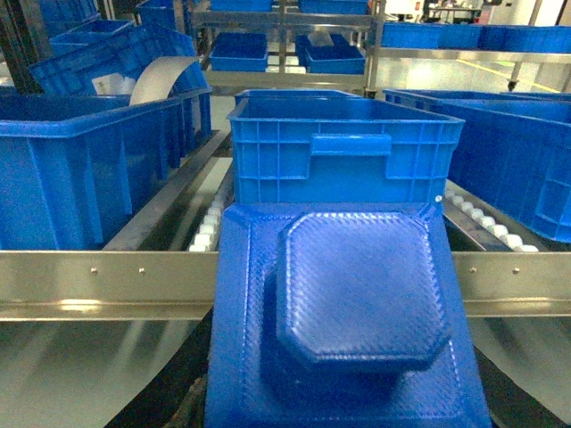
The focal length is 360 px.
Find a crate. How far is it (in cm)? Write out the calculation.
Position in the image: (342, 149)
Edges: (234, 150), (453, 149)
Apparent size = √((453 - 234)² + (150 - 149)²) = 219 px
Physical size ≈ 29.7 cm
Distance from the camera = focal length × physical size / apparent size = 360 × 29.7 / 219 = 48.8 cm
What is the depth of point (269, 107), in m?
0.853
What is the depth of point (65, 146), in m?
0.385
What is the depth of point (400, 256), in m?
0.064
